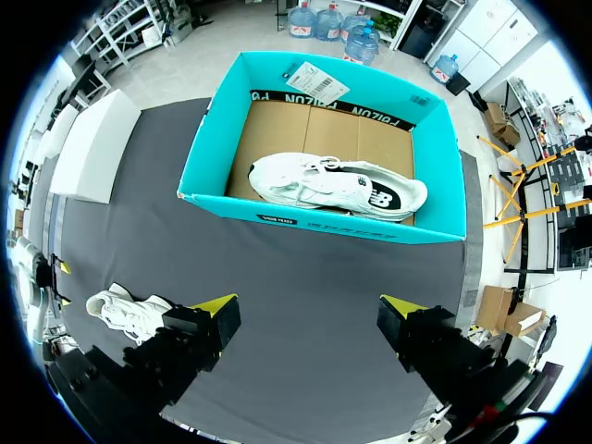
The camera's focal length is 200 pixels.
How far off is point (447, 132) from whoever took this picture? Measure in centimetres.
Approximately 26 cm.
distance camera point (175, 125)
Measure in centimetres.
Close to 36 cm.
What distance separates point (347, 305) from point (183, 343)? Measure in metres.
It's about 0.34 m.
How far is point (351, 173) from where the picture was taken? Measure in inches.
Roughly 11 in from the viewpoint.
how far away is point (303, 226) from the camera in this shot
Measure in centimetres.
Depth: 32 cm.
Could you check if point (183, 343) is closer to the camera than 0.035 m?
No.
